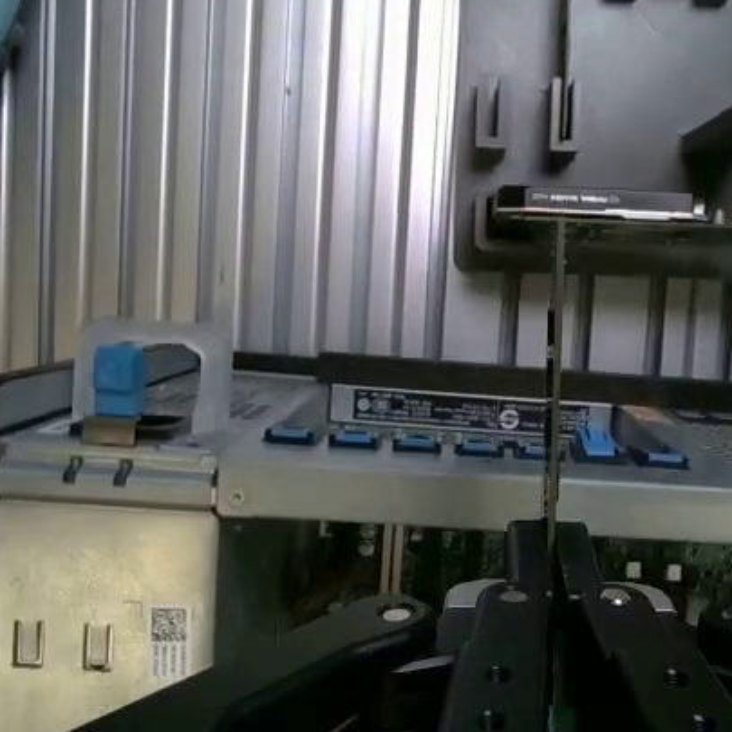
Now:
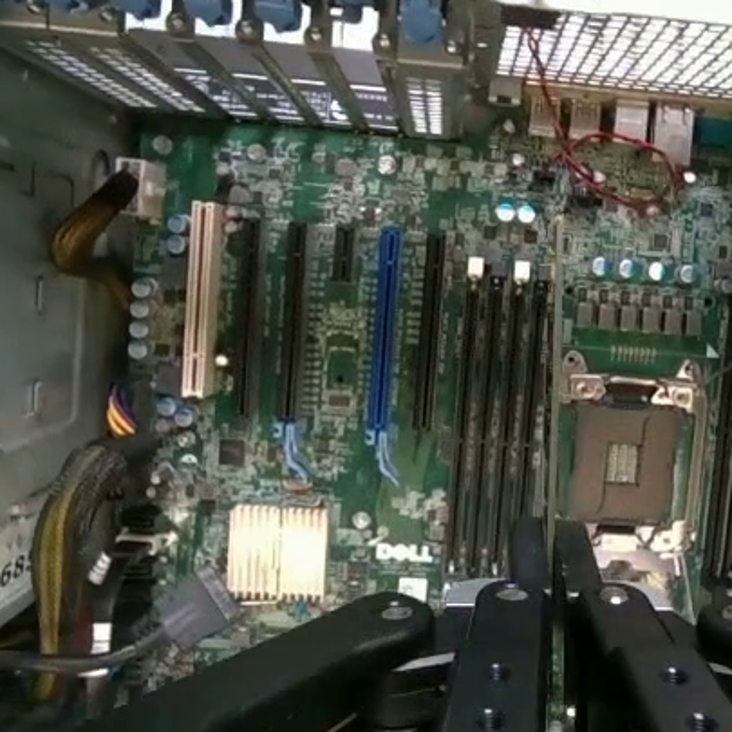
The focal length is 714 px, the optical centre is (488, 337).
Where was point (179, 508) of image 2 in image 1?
out of view
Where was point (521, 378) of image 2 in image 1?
hidden
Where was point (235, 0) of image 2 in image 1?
hidden
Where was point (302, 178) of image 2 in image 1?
hidden
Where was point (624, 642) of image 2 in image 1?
on the gripper
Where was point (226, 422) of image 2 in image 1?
hidden
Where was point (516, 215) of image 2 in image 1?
hidden
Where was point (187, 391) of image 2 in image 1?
hidden
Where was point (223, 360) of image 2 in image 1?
hidden
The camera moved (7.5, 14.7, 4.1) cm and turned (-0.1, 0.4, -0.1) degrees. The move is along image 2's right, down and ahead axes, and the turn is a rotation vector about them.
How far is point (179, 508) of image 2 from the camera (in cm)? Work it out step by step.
Match in image 1: out of view, so can't triangulate
Estimated depth ≈ 32.8 cm
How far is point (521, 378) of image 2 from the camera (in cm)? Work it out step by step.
Match in image 1: hidden, so can't triangulate
Estimated depth ≈ 33.3 cm
